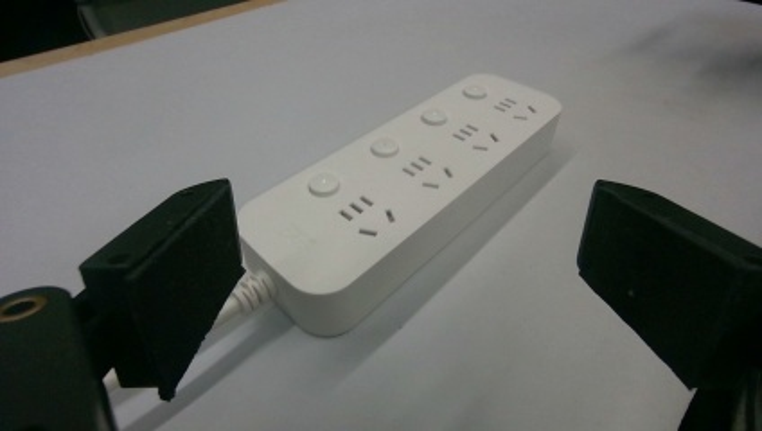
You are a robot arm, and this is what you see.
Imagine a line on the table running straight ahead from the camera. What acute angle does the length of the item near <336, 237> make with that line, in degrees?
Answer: 46
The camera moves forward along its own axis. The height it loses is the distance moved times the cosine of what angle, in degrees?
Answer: 46
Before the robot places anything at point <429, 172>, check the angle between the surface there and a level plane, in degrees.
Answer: 1
